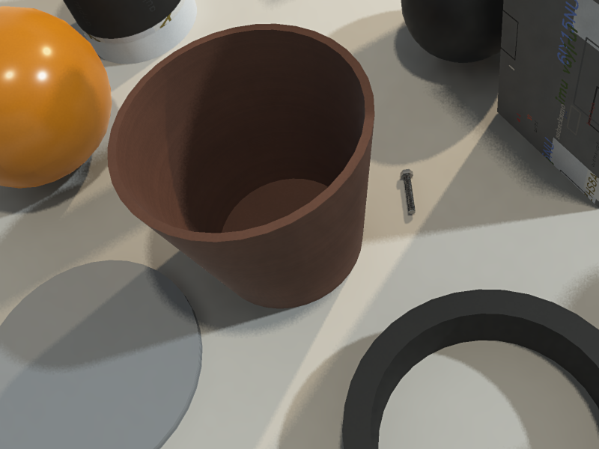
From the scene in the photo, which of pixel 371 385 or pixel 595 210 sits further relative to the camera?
pixel 595 210

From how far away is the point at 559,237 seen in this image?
0.267 m

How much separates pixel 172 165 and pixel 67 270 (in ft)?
0.254

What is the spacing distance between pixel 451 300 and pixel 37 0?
0.317 metres

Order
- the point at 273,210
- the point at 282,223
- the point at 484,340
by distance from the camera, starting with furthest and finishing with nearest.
1. the point at 273,210
2. the point at 484,340
3. the point at 282,223

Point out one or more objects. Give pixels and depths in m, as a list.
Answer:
- bolt (409, 190): 0.288 m

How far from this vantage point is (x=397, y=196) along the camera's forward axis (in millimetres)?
292

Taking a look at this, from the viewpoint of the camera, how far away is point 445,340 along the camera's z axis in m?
0.248

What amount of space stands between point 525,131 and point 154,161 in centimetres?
15.2

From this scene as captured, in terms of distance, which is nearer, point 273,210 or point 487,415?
point 487,415

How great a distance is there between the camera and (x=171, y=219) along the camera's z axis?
0.827ft

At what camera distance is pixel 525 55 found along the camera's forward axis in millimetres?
257

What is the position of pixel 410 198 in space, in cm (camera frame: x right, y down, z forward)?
(4.6, -1.1, 28.6)

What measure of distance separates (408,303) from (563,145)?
0.086 meters

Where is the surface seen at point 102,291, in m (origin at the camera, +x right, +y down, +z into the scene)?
(-0.083, 0.028, 0.292)

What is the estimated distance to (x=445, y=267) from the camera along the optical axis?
0.887 feet

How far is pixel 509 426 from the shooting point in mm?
235

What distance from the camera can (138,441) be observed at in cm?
25.5
